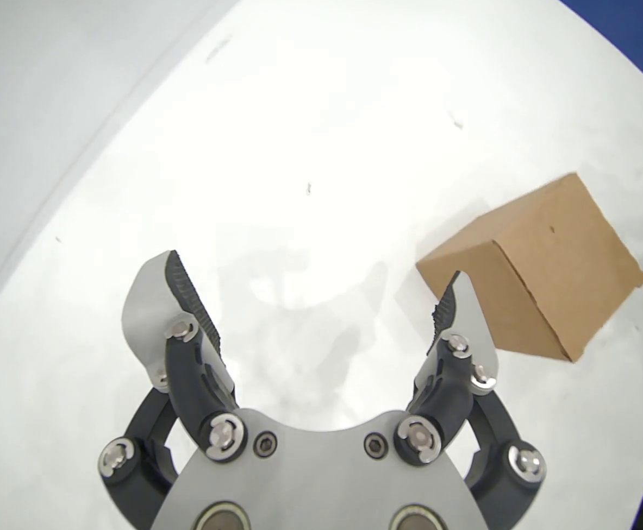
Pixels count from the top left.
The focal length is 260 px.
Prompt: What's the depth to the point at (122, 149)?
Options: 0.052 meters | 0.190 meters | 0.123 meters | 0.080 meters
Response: 0.190 meters

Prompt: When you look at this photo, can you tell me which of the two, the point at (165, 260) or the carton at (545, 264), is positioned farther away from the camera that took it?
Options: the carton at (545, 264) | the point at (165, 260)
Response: the carton at (545, 264)

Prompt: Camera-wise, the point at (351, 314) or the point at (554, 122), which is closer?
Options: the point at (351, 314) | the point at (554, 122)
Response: the point at (351, 314)

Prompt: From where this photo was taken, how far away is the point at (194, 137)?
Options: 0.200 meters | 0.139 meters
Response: 0.200 meters

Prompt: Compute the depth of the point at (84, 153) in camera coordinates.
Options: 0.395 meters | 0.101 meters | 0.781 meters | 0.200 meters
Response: 0.200 meters

